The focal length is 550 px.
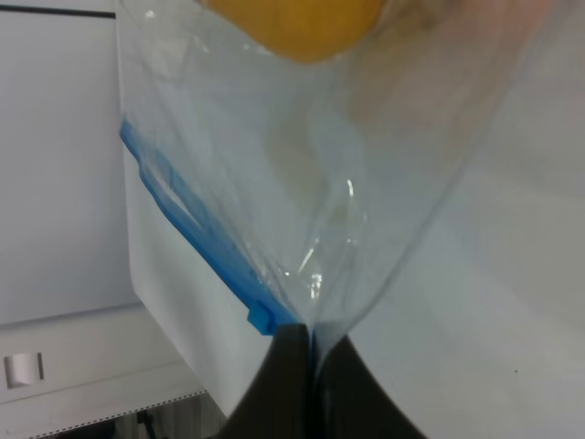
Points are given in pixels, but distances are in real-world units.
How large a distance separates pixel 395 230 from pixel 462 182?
46 mm

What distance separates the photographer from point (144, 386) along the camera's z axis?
3.900ft

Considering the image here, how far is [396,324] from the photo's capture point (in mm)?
260

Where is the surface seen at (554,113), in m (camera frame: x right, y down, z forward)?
(0.087, -0.036, 0.183)

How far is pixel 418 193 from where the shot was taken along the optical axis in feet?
0.787

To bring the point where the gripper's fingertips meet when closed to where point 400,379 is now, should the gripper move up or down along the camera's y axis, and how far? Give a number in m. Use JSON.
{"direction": "down", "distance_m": 0.043}

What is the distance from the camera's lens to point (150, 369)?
1.176m

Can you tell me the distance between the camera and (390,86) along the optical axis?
248 mm

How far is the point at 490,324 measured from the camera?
0.699ft

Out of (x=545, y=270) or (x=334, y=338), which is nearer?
(x=334, y=338)

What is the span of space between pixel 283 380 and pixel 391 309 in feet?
0.582

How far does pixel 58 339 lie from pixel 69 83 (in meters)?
0.598

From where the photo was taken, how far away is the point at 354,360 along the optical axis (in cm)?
9.8

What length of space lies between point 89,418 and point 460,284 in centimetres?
112.0

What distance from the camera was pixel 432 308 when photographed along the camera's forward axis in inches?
9.38

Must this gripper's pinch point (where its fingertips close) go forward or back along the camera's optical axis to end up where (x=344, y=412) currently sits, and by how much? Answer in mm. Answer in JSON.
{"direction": "back", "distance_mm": 37}

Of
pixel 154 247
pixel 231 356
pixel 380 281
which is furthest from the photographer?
pixel 154 247

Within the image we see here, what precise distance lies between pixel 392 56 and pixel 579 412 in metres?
0.158

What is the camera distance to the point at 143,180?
0.575 m

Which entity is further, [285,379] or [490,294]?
[490,294]

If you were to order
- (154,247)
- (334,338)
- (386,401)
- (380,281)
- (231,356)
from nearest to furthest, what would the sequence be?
(386,401) → (334,338) → (380,281) → (231,356) → (154,247)

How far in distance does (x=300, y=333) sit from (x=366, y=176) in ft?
0.559

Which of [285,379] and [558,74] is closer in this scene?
[285,379]

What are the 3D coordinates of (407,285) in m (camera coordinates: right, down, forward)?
(0.053, 0.029, 0.250)

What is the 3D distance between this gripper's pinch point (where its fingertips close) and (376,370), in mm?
166

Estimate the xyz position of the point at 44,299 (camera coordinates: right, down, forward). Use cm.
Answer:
(-34.0, 10.6, 76.8)

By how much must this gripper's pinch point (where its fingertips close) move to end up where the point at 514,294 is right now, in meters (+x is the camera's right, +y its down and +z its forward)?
(0.077, -0.004, 0.083)
